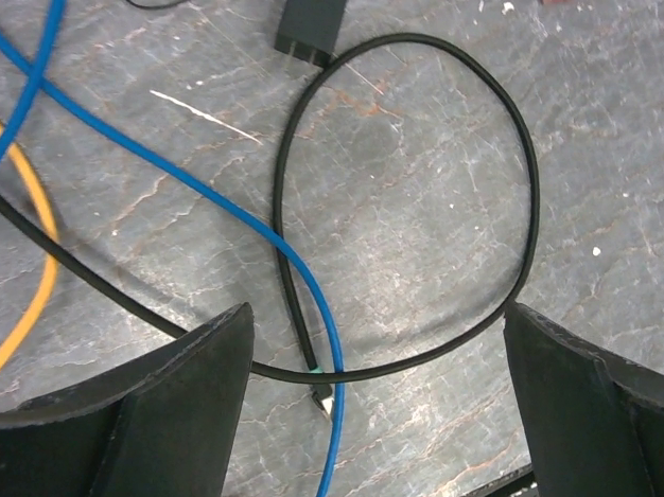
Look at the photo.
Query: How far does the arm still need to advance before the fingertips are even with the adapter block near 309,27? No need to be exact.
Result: around 8 in
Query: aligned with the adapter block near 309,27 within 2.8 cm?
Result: nope
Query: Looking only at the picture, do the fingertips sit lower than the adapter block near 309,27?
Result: yep
